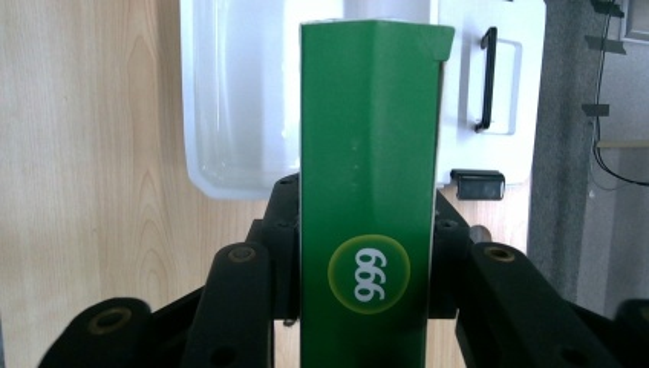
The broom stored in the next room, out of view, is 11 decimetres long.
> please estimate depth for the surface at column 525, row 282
about 2.5 inches
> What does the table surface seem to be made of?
It seems to be made of light-coloured wood or a wood-look laminate.
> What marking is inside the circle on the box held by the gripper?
The number 999
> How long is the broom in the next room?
The broom is 11 decimetres long.
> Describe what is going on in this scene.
A black gripper is holding a green box above a light wooden surface. Behind the box are a white plastic container and a white panel with a black handle. A grey area with a dark cable runs along the right side.
